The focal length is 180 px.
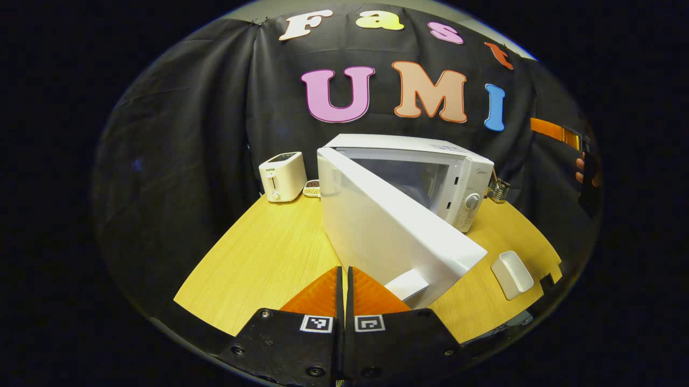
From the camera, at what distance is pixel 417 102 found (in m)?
0.54

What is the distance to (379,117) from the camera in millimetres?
611

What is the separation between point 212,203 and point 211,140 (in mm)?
290

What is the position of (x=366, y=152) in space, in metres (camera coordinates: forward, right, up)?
(0.332, 0.044, 0.104)

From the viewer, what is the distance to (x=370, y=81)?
1.731 feet

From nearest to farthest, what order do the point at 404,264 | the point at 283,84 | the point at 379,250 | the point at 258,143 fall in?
1. the point at 404,264
2. the point at 379,250
3. the point at 283,84
4. the point at 258,143

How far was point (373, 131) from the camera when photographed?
0.65m

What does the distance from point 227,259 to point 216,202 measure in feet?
1.17

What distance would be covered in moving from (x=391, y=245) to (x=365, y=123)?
2.033 feet

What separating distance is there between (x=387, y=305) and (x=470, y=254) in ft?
0.23

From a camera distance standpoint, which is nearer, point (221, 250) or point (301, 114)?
point (221, 250)

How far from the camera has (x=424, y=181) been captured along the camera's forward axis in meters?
0.48

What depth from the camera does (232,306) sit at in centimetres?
21.7

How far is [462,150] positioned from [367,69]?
512 millimetres

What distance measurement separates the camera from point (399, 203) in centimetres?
16.0

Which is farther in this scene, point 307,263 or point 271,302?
point 307,263

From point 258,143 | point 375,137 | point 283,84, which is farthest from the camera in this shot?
point 258,143

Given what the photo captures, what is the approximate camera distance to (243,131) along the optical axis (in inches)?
24.92

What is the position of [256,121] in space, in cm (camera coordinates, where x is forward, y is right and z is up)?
(63.2, -39.9, 39.4)

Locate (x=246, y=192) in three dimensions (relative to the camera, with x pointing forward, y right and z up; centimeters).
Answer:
(73.6, -47.7, 2.9)

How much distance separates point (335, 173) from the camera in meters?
0.27

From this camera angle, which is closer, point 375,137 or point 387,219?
point 387,219

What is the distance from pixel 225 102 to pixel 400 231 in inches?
31.82
